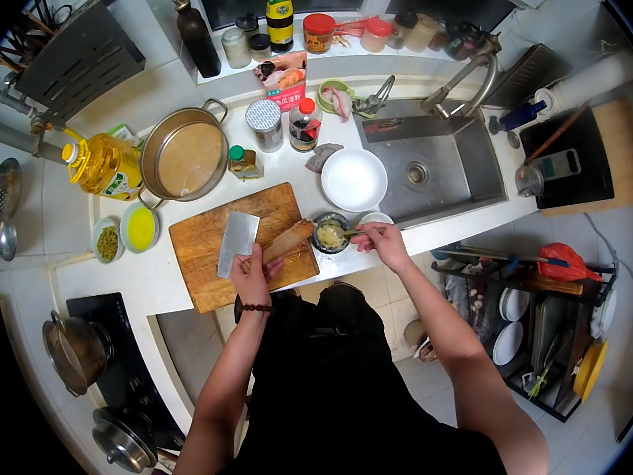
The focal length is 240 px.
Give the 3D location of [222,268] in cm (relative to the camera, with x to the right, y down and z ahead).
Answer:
(-26.0, 8.6, 63.1)

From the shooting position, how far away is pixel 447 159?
0.962 meters

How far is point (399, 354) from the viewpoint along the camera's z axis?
1452 mm

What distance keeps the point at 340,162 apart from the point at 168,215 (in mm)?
536

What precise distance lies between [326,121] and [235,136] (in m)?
0.289

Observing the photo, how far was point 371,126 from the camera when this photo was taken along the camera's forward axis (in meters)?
0.785

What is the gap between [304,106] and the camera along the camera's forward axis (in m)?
0.481

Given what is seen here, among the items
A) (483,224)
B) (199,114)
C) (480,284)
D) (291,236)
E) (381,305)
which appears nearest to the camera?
(291,236)

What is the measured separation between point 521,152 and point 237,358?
1290 mm

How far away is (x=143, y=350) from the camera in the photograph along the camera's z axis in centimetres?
64.5

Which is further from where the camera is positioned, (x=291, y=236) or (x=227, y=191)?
(x=227, y=191)

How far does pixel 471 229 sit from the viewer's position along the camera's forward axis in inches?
29.20

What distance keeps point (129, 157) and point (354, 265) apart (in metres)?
0.733

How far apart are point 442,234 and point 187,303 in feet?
2.747

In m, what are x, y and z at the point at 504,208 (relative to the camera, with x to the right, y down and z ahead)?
(0.740, -0.111, 0.745)

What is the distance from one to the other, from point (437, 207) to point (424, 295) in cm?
65.8

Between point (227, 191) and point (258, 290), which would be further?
point (227, 191)

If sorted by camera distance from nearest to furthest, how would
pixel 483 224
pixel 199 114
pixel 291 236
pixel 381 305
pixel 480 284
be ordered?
1. pixel 291 236
2. pixel 199 114
3. pixel 483 224
4. pixel 480 284
5. pixel 381 305

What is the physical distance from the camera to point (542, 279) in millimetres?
621

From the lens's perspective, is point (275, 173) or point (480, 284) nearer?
point (275, 173)

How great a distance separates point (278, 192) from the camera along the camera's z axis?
659 mm

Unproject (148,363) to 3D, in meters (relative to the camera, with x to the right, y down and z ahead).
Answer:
(-0.619, 0.468, 0.647)

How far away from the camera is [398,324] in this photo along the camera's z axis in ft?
4.948
